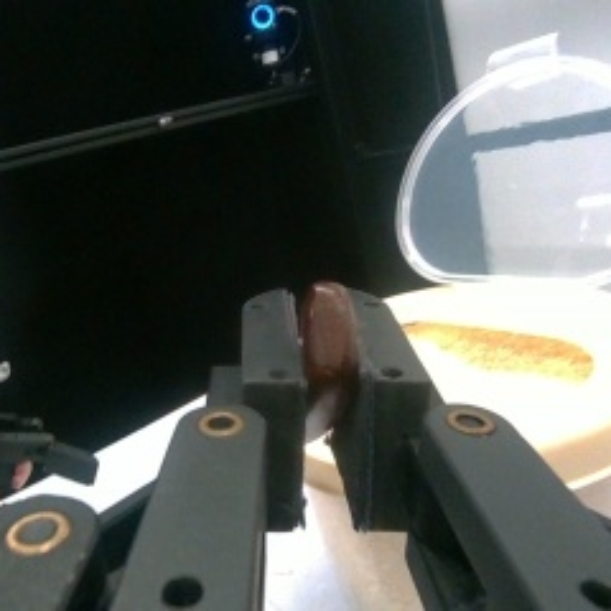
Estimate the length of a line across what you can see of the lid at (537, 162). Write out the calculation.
True size ≈ 12.3 cm
Edge pixels: (535, 277), (539, 56)
Size in pixels = sqrt((539 - 535)^2 + (277 - 56)^2) = 221 px
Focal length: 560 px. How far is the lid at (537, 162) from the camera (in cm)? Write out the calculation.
Depth = focal length * true size / size in pixels = 560 * 12.3 / 221 = 31.2 cm
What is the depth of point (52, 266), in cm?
116.9
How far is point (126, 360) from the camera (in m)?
1.288
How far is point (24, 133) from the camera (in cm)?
111.3
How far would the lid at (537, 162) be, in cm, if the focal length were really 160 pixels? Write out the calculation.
Depth = focal length * true size / size in pixels = 160 * 12.3 / 221 = 8.9 cm
